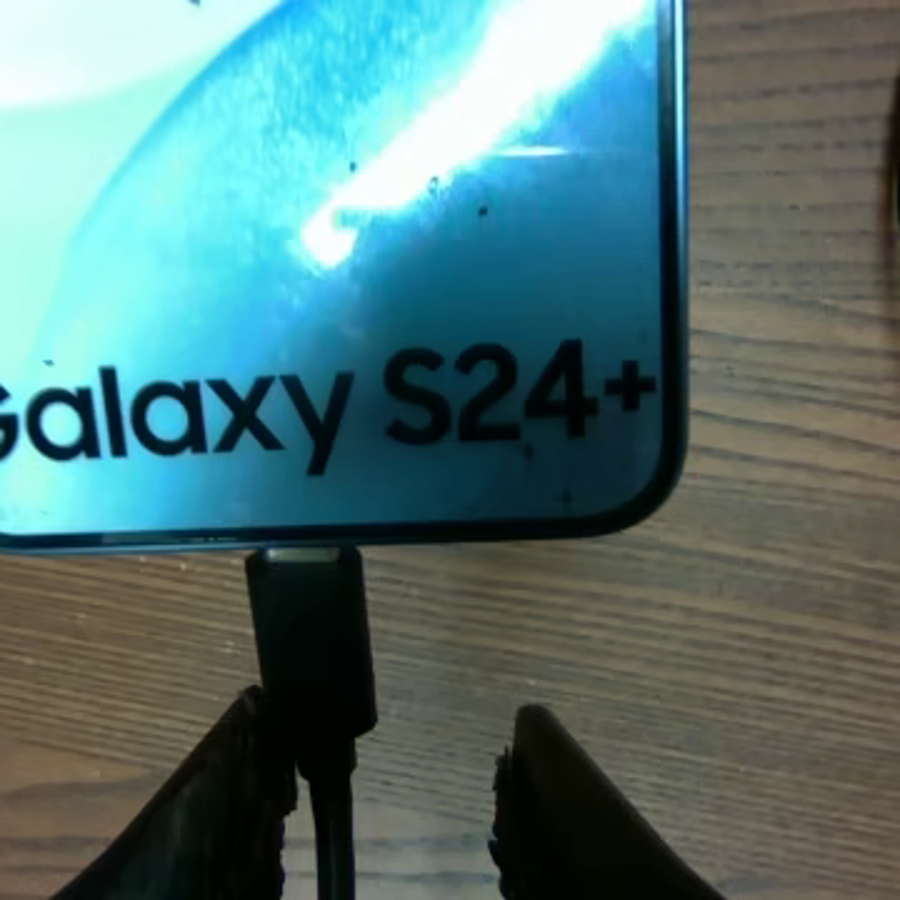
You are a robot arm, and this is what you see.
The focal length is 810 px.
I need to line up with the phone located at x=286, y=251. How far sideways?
1.1 cm to the left to line up with the phone located at x=286, y=251.
